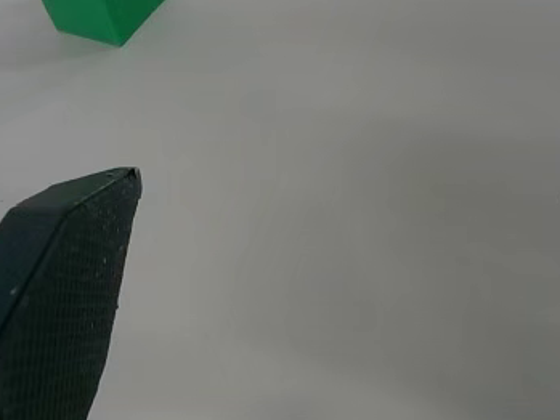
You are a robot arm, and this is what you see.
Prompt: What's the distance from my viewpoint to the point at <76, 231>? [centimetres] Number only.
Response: 8

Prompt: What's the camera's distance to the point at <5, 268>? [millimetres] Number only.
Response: 68

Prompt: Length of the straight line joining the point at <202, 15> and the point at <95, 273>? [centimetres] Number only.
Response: 18

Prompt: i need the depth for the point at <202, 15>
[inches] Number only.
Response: 9

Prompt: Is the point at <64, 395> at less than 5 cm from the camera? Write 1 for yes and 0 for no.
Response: 0

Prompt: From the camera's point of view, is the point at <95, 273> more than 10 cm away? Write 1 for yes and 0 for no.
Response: 0

